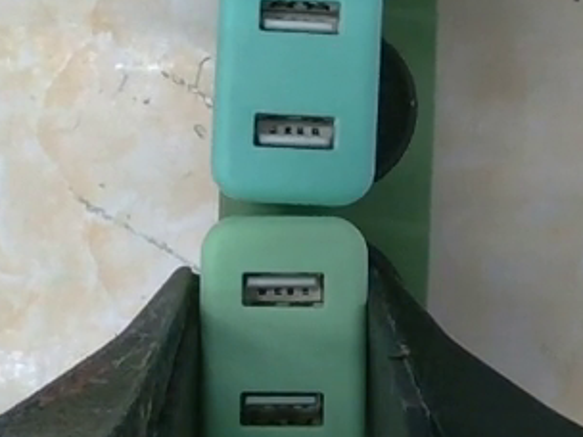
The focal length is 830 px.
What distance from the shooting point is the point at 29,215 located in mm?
223

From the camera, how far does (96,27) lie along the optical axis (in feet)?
0.712

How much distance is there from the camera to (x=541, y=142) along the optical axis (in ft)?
0.676

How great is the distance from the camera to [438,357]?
0.332 ft

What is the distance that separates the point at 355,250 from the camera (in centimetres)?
12.6

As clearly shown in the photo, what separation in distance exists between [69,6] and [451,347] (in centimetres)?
15.5

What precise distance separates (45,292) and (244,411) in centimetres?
11.4

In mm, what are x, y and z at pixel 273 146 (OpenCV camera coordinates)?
(-3, -11, 128)

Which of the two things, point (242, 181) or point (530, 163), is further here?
point (530, 163)

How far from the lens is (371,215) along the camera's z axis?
0.567 ft

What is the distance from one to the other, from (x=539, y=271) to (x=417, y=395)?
0.129 meters

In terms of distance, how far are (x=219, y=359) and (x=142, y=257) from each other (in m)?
0.122

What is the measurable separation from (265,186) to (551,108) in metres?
0.106

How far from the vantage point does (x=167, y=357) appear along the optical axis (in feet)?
0.334

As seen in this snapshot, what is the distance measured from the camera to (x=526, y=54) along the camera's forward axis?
205mm

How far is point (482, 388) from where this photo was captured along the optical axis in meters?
0.091

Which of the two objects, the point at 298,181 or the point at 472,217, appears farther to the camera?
the point at 472,217

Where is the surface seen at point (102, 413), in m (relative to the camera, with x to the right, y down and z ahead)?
(-0.019, 0.019, 0.084)

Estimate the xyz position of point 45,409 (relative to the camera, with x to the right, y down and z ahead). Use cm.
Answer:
(-2.5, 2.0, 8.8)

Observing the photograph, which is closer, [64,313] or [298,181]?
[298,181]

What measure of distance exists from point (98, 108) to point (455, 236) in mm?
99
